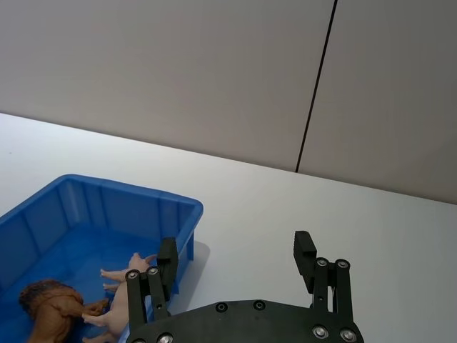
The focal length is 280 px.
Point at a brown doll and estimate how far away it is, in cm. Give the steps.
Location: (53, 304)
Opposite edges: (26, 311), (102, 311)
Size in the image = 102 - 26 = 76 px
Real size ≈ 6.2 cm
Distance = focal length × real size / size in the image = 280 × 6.2 / 76 = 22.8 cm
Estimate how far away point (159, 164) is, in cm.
51.1
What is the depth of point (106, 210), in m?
0.342
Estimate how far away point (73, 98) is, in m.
0.588
